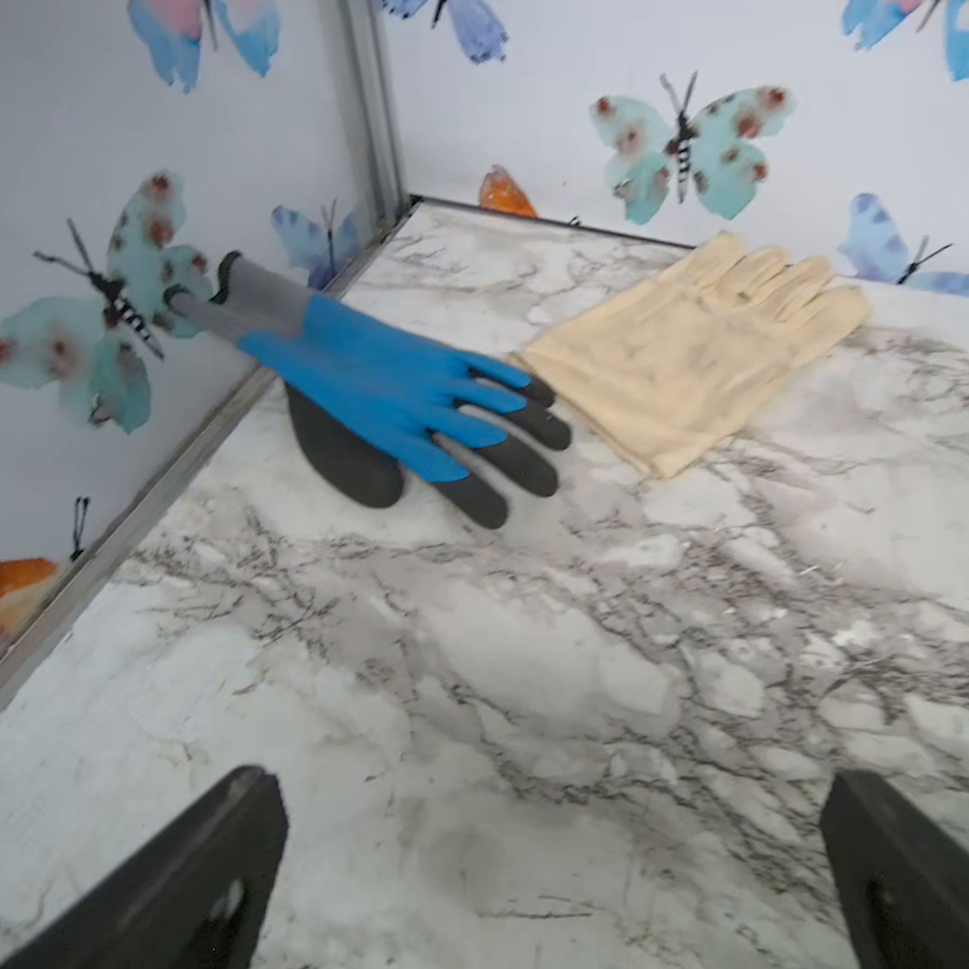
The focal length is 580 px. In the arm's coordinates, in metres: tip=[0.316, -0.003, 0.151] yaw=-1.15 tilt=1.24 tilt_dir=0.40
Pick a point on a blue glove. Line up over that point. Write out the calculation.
Blue glove: at (395, 378)
Where the gripper would land: (529, 934)
Offset right in the image ≈ -0.082 m
Offset up in the image ≈ 0.231 m
Image right, in the arm's axes = (cos(yaw), sin(yaw)) = (cos(-1.15), sin(-1.15)) = (0.408, -0.913)
Image up, in the arm's axes = (-sin(yaw), cos(yaw)) = (0.913, 0.408)
Move = offset right × image right + offset up × image up = -0.082 × (0.408, -0.913) + 0.231 × (0.913, 0.408) = (0.177, 0.169) m
New position = tip + move = (0.316, -0.003) + (0.177, 0.169) = (0.493, 0.166) m
Length of the move = √(0.177² + 0.169²) = 0.245 m
Lined up already (within 0.02 m)? 0.245 ≥ 0.02, so no
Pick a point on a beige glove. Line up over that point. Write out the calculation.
Beige glove: at (691, 350)
Where the gripper would land: (529, 934)
Offset right in the image ≈ 0.099 m
Offset up in the image ≈ 0.284 m
Image right, in the arm's axes = (cos(yaw), sin(yaw)) = (cos(-1.15), sin(-1.15)) = (0.408, -0.913)
Image up, in the arm's axes = (-sin(yaw), cos(yaw)) = (0.913, 0.408)
Move = offset right × image right + offset up × image up = 0.099 × (0.408, -0.913) + 0.284 × (0.913, 0.408) = (0.300, 0.025) m
New position = tip + move = (0.316, -0.003) + (0.300, 0.025) = (0.616, 0.022) m
Length of the move = √(0.300² + 0.025²) = 0.301 m
Lined up already (within 0.02 m)? 0.301 ≥ 0.02, so no
